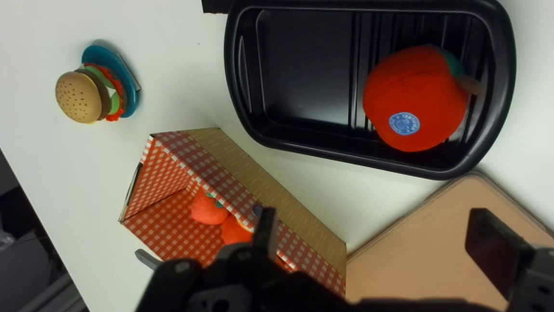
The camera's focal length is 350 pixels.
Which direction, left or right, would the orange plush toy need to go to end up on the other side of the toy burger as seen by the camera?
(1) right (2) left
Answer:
2
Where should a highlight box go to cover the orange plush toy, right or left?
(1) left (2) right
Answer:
2
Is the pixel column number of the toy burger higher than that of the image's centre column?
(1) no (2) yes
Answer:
1
